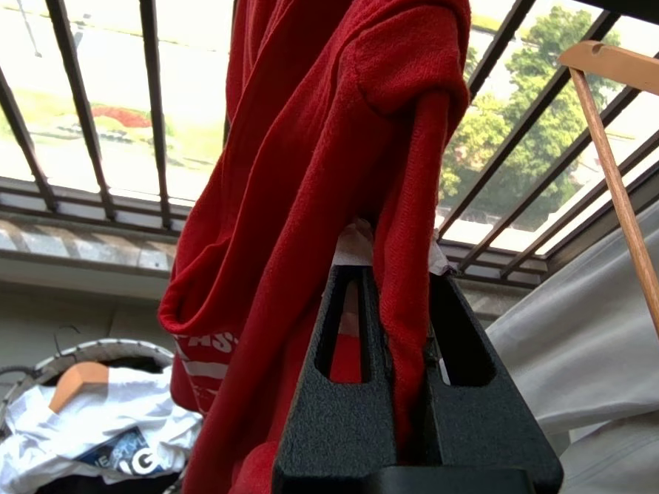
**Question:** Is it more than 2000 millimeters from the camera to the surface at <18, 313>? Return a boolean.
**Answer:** false

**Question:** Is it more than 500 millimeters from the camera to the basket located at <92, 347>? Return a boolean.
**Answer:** true

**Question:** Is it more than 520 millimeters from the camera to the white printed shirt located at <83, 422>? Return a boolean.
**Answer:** true

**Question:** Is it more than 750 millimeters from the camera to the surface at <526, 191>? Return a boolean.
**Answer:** true

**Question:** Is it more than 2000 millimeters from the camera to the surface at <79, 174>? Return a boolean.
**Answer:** false

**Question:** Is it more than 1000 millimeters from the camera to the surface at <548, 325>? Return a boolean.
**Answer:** false

